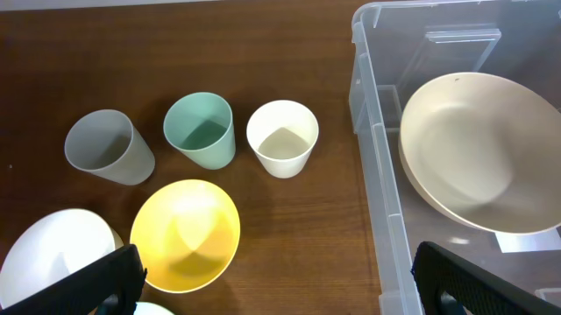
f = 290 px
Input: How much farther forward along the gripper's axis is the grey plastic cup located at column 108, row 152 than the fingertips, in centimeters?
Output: 25.4 cm.
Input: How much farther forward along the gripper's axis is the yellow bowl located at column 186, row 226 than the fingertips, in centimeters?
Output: 20.7 cm.
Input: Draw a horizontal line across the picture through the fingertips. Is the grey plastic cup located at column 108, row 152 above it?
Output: Yes.
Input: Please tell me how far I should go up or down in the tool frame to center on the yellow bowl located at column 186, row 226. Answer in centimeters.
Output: 15.7 cm down.
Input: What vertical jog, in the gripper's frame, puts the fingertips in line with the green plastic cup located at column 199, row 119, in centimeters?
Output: 4.4 cm down.
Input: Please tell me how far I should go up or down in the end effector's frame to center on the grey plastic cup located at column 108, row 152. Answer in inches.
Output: 3.1 in down.
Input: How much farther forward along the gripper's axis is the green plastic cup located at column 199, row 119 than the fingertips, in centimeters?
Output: 27.9 cm.
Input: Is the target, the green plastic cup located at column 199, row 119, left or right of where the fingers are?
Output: Left.
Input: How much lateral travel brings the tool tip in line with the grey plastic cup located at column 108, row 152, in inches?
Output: 8.7 in left.
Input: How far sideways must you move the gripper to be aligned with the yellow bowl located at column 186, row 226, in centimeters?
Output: 11.7 cm left.
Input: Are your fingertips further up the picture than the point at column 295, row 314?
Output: Yes.
